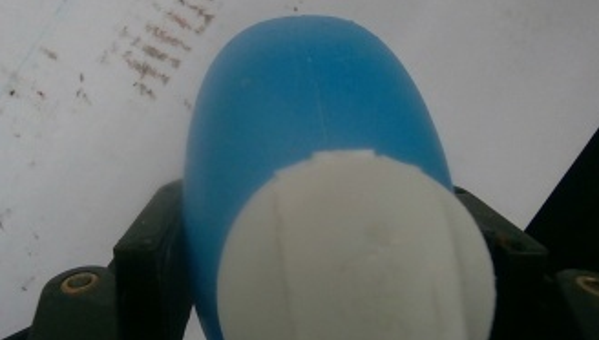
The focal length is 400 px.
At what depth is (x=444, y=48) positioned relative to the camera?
242 millimetres

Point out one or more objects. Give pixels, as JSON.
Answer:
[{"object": "blue bottle", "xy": [283, 116]}]

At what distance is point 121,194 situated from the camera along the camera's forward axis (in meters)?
0.226

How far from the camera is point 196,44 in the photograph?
9.02 inches

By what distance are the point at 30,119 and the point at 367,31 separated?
0.204m

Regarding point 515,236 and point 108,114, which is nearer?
point 515,236

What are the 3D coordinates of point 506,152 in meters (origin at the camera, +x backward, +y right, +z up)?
(-0.246, 0.123, 0.010)

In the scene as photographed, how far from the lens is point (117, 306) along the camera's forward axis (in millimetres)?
63

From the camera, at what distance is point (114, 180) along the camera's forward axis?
8.88 inches

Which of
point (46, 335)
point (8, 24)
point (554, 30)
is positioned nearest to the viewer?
point (46, 335)

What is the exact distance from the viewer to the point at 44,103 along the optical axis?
22.2 cm

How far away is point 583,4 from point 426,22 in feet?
0.309

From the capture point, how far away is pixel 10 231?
220mm

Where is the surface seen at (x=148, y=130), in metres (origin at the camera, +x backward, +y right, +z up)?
(-0.227, -0.089, 0.023)

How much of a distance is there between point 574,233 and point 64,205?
1.035 feet

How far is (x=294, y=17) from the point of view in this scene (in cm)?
23.3

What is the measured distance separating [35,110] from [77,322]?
21.2 centimetres

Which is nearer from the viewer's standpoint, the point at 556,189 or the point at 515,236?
the point at 515,236
